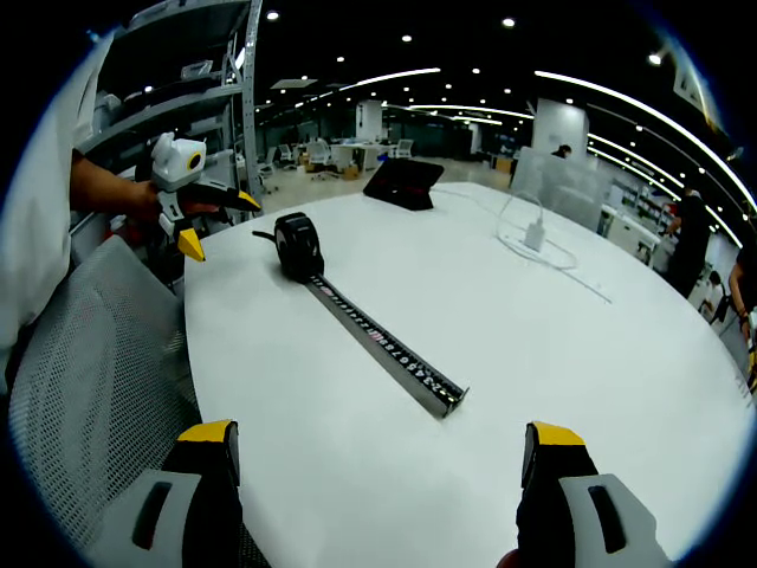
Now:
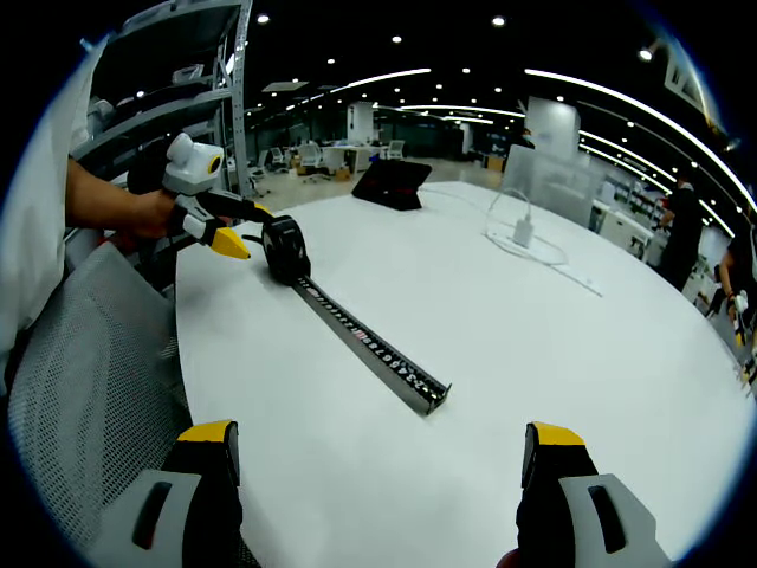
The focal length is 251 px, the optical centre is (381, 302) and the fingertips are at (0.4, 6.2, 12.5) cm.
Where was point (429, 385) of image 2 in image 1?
[447, 389]
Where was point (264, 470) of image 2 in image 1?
[266, 467]
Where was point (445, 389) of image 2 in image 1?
[462, 393]
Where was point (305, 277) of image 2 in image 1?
[319, 275]
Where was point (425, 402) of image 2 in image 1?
[442, 405]
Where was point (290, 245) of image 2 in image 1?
[304, 243]
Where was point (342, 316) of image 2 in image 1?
[357, 316]
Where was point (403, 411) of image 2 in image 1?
[418, 413]
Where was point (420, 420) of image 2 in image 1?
[435, 423]
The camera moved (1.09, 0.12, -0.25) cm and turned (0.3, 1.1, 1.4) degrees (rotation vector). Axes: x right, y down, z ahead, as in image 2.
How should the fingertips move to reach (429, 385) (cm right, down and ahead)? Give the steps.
Same point in image 1: (447, 389)
Lens distortion: too large to triangulate
Estimated depth ≈ 19.2 cm
Right of the camera ≈ 3.9 cm
Down from the camera ≈ 6.8 cm
From the fingertips = (right, down, depth) - fingertips = (3.9, 6.8, 19.2) - (0.4, 6.2, 12.5) = (3.5, 0.6, 6.7) cm
Is that point where the fingertips would close? no
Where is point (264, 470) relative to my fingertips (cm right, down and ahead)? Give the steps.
Same point in image 1: (266, 467)
Lens distortion: too large to triangulate
Estimated depth ≈ 13.9 cm
Right of the camera ≈ -8.6 cm
Down from the camera ≈ 12.4 cm
From the fingertips = (right, down, depth) - fingertips = (-8.6, 12.4, 13.9) - (0.4, 6.2, 12.5) = (-9.0, 6.2, 1.4) cm
Is that point where the fingertips would close? no
